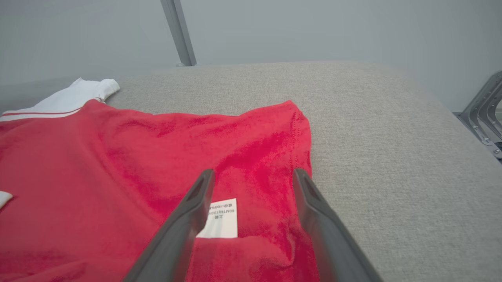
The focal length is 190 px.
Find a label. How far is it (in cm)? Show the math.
Location: (221, 223)
Edge pixels: (216, 202), (217, 238)
Size in pixels = √((217 - 216)² + (238 - 202)²) = 36 px
True size ≈ 2.5 cm
Depth = focal length × true size / size in pixels = 190 × 2.5 / 36 = 13.2 cm
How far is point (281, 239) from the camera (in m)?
0.123
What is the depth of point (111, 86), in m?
0.274
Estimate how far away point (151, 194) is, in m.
0.154
